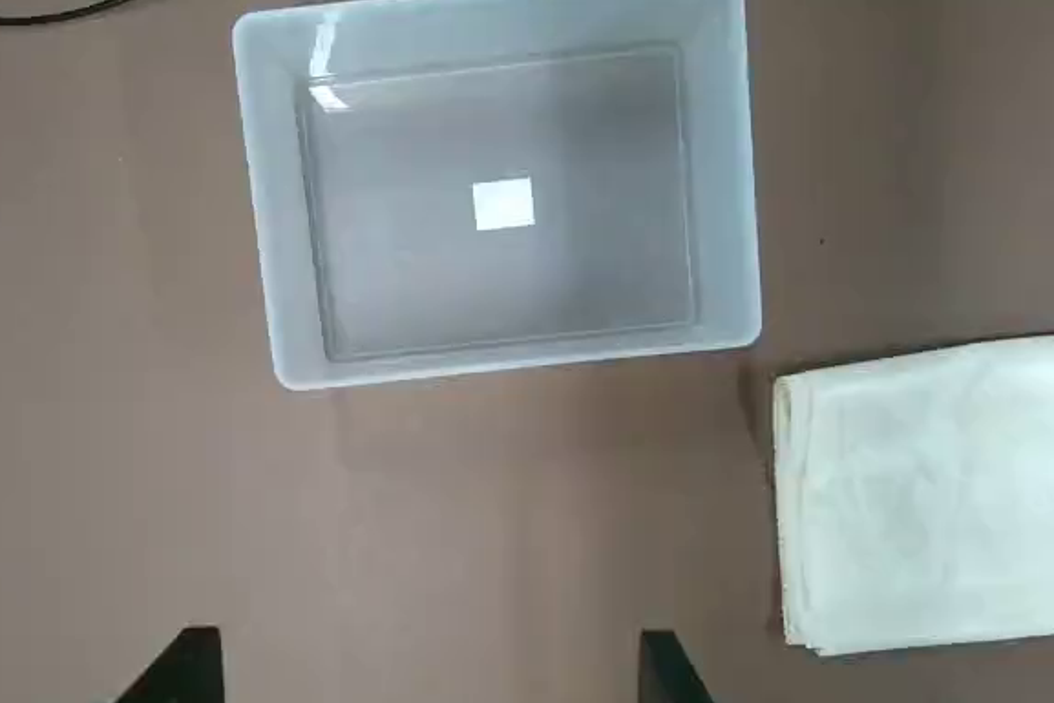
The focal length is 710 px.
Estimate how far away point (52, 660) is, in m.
0.61
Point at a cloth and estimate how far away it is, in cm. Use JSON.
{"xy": [914, 461], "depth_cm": 56.1}
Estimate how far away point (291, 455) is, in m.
0.58
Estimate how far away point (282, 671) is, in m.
0.61
